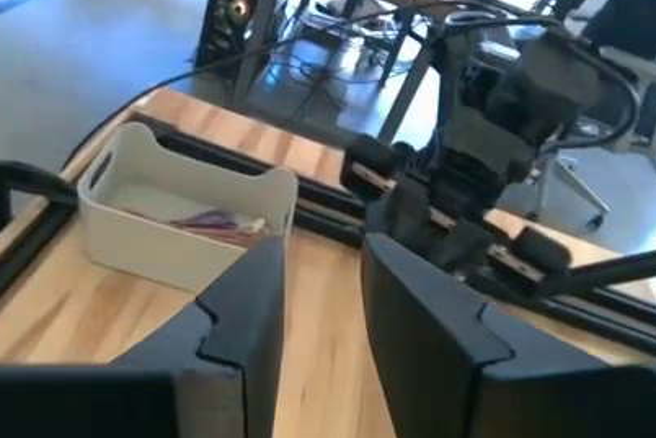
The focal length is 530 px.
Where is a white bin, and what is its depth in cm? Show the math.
Position in the image: (141, 178)
Endpoints: (160, 281), (199, 160)
Apparent size = sqrt((199 - 160)**2 + (281 - 160)**2) = 127 px
Real size ~ 13.4 cm
Depth = focal length * real size / apparent size = 530 * 13.4 / 127 = 55.9 cm
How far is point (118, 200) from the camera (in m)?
0.560
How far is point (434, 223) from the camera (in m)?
0.413
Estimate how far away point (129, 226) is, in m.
0.469
